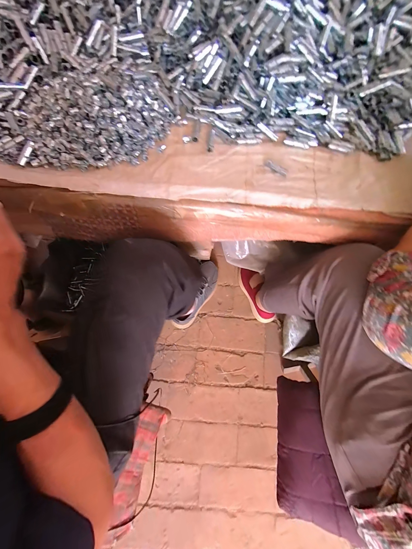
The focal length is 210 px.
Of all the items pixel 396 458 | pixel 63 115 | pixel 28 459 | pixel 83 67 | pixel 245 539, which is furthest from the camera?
pixel 245 539

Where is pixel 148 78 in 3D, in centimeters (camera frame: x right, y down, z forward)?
(-9.7, -32.7, 34.9)

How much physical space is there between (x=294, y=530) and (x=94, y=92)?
46.83 inches

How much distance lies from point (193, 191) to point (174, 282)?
0.15 meters

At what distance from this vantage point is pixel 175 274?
0.32 meters

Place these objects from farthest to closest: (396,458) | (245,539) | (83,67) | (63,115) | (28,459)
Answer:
(245,539) → (83,67) → (63,115) → (396,458) → (28,459)

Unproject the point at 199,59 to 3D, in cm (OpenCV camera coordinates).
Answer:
(-1.1, -37.2, 36.1)

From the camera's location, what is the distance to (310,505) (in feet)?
1.29

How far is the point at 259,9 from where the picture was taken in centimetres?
31.5

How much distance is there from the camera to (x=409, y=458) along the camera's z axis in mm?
259

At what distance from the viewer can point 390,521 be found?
0.839ft

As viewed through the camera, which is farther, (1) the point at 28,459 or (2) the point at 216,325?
(2) the point at 216,325

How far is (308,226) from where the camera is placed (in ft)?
1.16

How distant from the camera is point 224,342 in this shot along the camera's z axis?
2.506 ft

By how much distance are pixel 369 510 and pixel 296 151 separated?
20.76 inches

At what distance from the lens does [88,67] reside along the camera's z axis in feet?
1.18

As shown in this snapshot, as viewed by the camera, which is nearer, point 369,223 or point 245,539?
point 369,223

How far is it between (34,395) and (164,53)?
54.5 cm

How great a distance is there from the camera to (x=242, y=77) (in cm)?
34.0

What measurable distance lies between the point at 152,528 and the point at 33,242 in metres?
1.03

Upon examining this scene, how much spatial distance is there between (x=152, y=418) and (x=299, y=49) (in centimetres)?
76.9

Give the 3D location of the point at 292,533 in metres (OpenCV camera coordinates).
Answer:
(0.263, 0.793, 0.641)

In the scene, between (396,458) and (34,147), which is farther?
(34,147)
